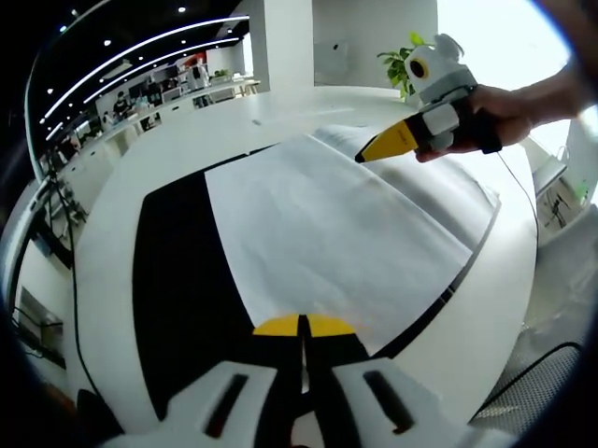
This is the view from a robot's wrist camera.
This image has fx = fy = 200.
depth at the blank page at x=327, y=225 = 6.9 in.
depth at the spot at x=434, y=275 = 5.1 in.
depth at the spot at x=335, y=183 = 8.5 in.
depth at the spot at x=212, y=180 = 9.6 in.
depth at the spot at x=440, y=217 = 6.6 in.
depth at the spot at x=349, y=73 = 93.1 in.
